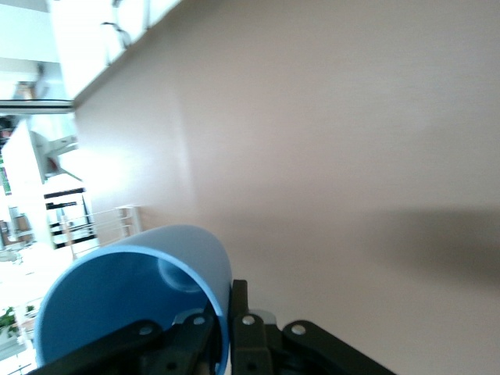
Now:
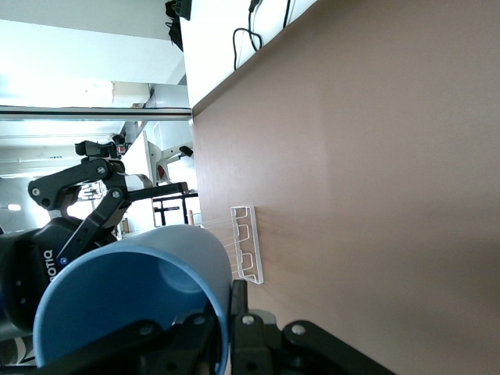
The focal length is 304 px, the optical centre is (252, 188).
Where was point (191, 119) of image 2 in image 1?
[72, 112]
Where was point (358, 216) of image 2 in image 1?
[216, 218]
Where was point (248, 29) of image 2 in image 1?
[116, 24]
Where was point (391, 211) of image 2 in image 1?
[238, 214]
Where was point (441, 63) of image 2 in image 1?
[262, 87]
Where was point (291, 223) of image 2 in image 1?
[167, 224]
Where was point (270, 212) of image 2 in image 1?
[150, 213]
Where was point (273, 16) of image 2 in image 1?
[136, 15]
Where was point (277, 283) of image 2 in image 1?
hidden
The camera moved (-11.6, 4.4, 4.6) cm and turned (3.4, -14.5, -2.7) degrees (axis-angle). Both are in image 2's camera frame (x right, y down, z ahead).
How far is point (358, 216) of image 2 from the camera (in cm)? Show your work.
Same point in image 1: (216, 218)
Lens distortion: small
Corrected for the turn = (216, 218) rotated by (-3.4, 14.5, 2.7) degrees = (292, 237)
Shift in x = 292 - 358 = -66 px
Pixels from centre = 292 - 252 = 40 px
Depth = (focal length * move right - pixels from centre * move ahead) / shift = (304 * (-11.6) - 40 * 4.6) / (-66) = (-3526.4 - 184) / (-66) = -3710.4 / (-66) = 56.2 cm
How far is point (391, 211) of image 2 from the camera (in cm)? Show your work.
Same point in image 1: (238, 214)
Lens distortion: small
Corrected for the turn = (238, 214) rotated by (-3.4, 14.5, 2.7) degrees = (314, 234)
Shift in x = 314 - 391 = -77 px
Pixels from centre = 314 - 252 = 62 px
Depth = (focal length * move right - pixels from centre * move ahead) / shift = (304 * (-11.6) - 62 * 4.6) / (-77) = (-3526.4 - 285.2) / (-77) = -3811.6 / (-77) = 49.5 cm
